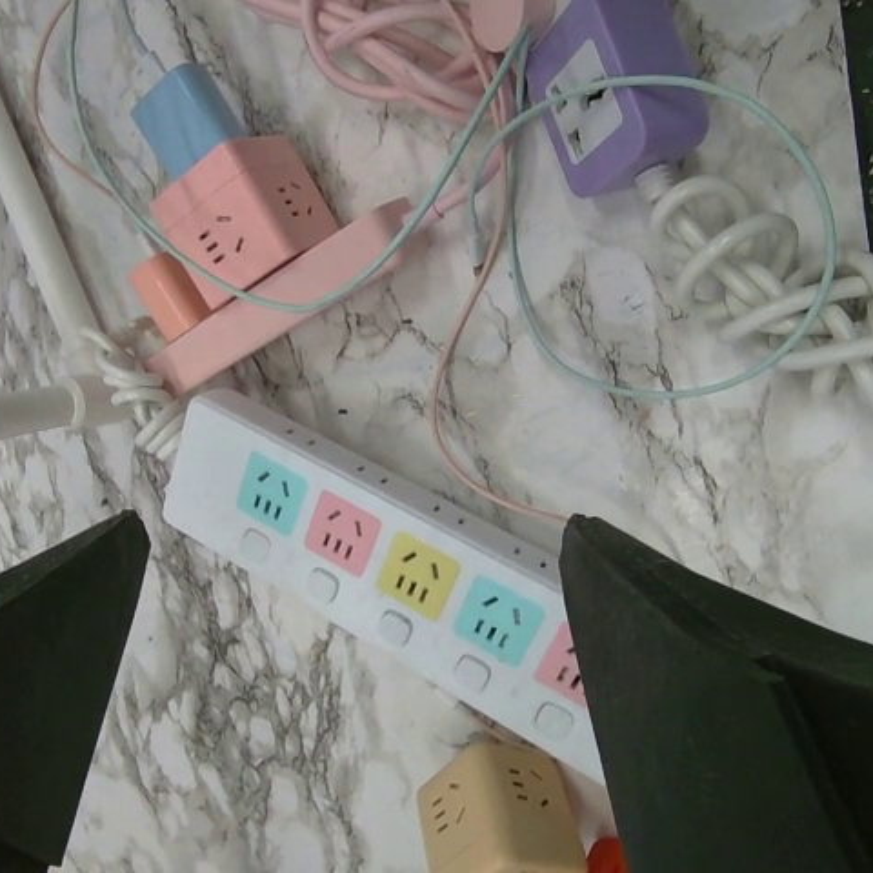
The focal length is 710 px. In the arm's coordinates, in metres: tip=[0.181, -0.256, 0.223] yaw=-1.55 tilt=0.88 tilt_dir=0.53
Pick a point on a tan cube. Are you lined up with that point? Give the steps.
Tan cube: pixel (493, 810)
Where the gripper would land, going straight down: (605, 430)
Error right in the image ≈ -0.030 m
Error up in the image ≈ -0.168 m
Image right, in the arm's axes = (cos(yaw), sin(yaw)) = (cos(-1.55), sin(-1.55)) = (0.021, -1.000)
Image up, in the arm's axes = (-sin(yaw), cos(yaw)) = (1.000, 0.021)
Move = error right × image right + error up × image up = -0.030 × (0.021, -1.000) + (-0.168) × (1.000, 0.021) = (-0.169, 0.026) m
Goal = tip + move = (0.181, -0.256) + (-0.169, 0.026) = (0.012, -0.230) m
Length of the move = √((-0.169)² + 0.026²) = 0.171 m
Lined up (within 0.02 m)? 0.171 ≥ 0.02, so no
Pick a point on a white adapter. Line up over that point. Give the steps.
White adapter: pixel (388, 559)
Where the gripper would land, going straight down: (605, 430)
Error right in the image ≈ -0.086 m
Error up in the image ≈ -0.061 m
Image right, in the arm's axes = (cos(yaw), sin(yaw)) = (cos(-1.55), sin(-1.55)) = (0.021, -1.000)
Image up, in the arm's axes = (-sin(yaw), cos(yaw)) = (1.000, 0.021)
Move = error right × image right + error up × image up = -0.086 × (0.021, -1.000) + (-0.061) × (1.000, 0.021) = (-0.063, 0.085) m
Goal = tip + move = (0.181, -0.256) + (-0.063, 0.085) = (0.118, -0.171) m
Length of the move = √((-0.063)² + 0.085²) = 0.106 m
Lined up already (within 0.02 m)? 0.106 ≥ 0.02, so no
